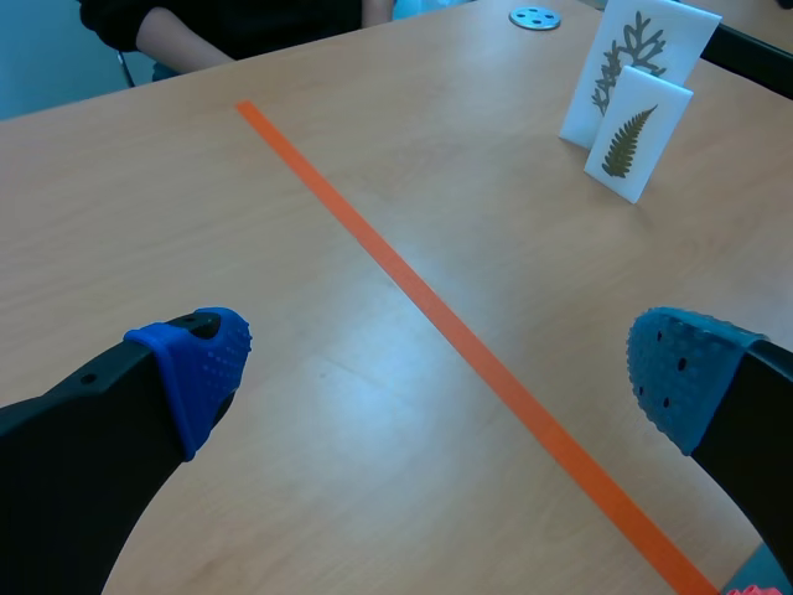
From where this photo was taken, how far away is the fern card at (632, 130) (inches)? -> It's 17.2 in away.
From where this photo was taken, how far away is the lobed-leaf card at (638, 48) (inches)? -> It's 17.2 in away.
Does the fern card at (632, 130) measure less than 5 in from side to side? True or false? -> True.
